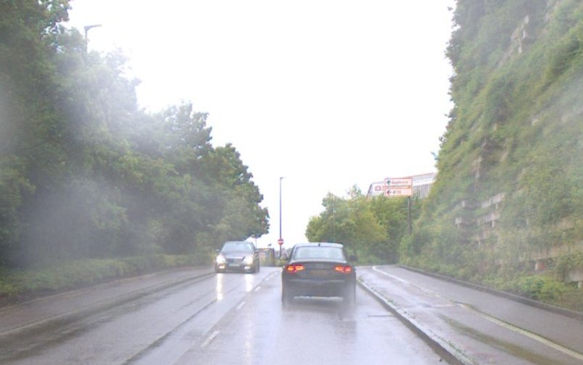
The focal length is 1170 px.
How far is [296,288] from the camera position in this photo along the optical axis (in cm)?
2638

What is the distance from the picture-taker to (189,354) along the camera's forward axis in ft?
50.0

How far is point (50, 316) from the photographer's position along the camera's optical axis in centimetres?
2215

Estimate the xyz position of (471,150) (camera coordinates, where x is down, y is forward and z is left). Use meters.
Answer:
(-1.27, 47.94, -7.45)

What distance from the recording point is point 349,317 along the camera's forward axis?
86.7 ft

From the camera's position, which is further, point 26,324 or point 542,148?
point 542,148

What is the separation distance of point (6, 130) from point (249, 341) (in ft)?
39.1

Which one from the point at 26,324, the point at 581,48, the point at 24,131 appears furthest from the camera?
the point at 581,48

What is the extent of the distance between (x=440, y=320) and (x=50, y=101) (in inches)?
571

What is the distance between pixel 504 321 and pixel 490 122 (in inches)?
1098

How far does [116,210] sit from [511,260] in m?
16.3

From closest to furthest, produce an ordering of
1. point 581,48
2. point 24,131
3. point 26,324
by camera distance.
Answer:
point 26,324
point 24,131
point 581,48

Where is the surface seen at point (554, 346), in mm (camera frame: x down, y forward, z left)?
(2022, 14972, -3412)

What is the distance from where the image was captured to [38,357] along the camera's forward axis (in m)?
14.6

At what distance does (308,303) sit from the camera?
26306mm

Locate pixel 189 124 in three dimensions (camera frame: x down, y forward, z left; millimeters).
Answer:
(-3131, 66883, 5814)

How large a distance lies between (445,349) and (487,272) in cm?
1773

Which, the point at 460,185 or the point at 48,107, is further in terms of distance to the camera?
the point at 460,185

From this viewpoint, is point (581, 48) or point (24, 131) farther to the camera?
point (581, 48)

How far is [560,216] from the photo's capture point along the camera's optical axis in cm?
2698

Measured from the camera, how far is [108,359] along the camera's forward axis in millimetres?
14229

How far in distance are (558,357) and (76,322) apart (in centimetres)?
977

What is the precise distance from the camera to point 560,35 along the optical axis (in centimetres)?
3513
